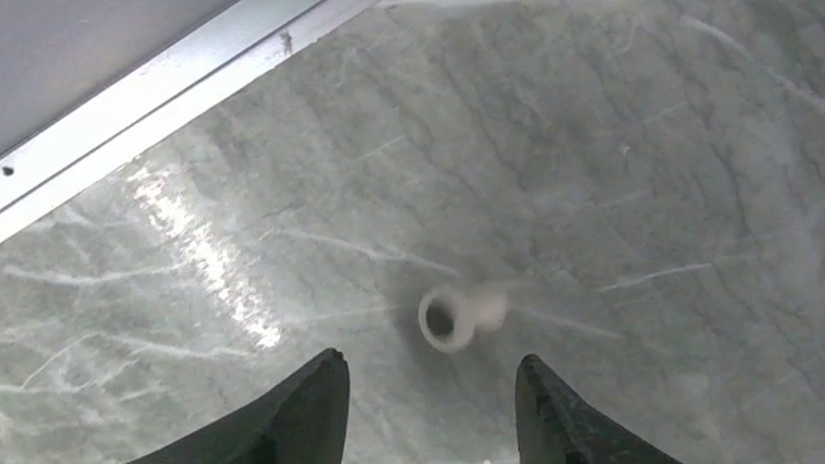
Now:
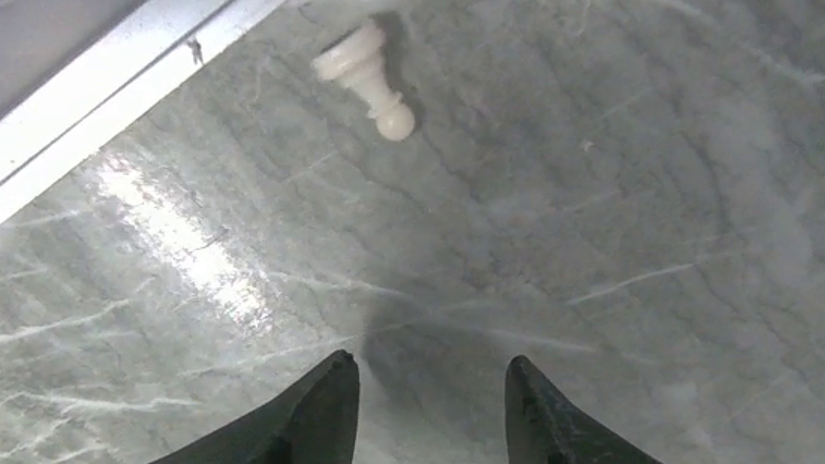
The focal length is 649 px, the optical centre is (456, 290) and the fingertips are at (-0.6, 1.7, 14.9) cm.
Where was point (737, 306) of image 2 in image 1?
[750, 306]
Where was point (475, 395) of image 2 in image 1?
[505, 370]
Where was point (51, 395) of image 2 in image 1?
[125, 337]
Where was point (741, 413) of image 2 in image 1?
[748, 408]
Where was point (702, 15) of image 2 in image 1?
[735, 42]
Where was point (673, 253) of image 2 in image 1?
[694, 252]
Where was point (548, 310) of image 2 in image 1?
[578, 295]
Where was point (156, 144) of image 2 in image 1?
[248, 117]
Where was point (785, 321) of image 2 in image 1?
[792, 324]
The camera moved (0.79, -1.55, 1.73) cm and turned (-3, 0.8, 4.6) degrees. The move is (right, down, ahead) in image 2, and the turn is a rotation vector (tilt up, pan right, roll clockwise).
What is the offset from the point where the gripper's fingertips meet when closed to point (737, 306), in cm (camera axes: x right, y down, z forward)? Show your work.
Same point in image 1: (750, 306)
Lens distortion: small
Corrected for the turn = (750, 306) rotated by (3, -0.8, -4.6) degrees = (738, 249)
Disparity in y = 249 - 306 = -57 px
Pixels from centre = 249 - 290 = -41 px
Depth = (focal length · move down - pixels from centre · move ahead) / disparity = (649 · (-1.55) - (-41) · 1.73) / (-57) = (-1005.95 - (-70.93)) / (-57) = -935.02 / (-57) = 16.4 cm
Right of the camera = (x - centre x) · depth / focal length = (737 - 456) · 16.4 / 649 = 7.1 cm
Down from the camera = (y - centre y) · depth / focal length = (306 - 290) · 16.4 / 649 = 0.4 cm
From the fingertips = (right, down, depth) - fingertips = (7.1, 0.4, 16.4) - (-0.6, 1.7, 14.9) = (7.7, -1.3, 1.5) cm
Is that point where the fingertips would close? no
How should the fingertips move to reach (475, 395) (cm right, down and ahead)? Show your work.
Same point in image 1: (505, 370)
Lens distortion: small
Corrected for the turn = (505, 370) rotated by (3, -0.8, -4.6) degrees = (501, 332)
Disparity in y = 332 - 395 = -63 px
Pixels from centre = 332 - 290 = 42 px
Depth = (focal length · move down - pixels from centre · move ahead) / disparity = (649 · (-1.55) - 42 · 1.73) / (-63) = (-1005.95 - 72.66) / (-63) = -1078.61 / (-63) = 17.1 cm
Right of the camera = (x - centre x) · depth / focal length = (475 - 456) · 17.1 / 649 = 0.5 cm
Down from the camera = (y - centre y) · depth / focal length = (395 - 290) · 17.1 / 649 = 2.8 cm
From the fingertips = (right, down, depth) - fingertips = (0.5, 2.8, 17.1) - (-0.6, 1.7, 14.9) = (1.1, 1.1, 2.2) cm
Is that point where the fingertips would close? no
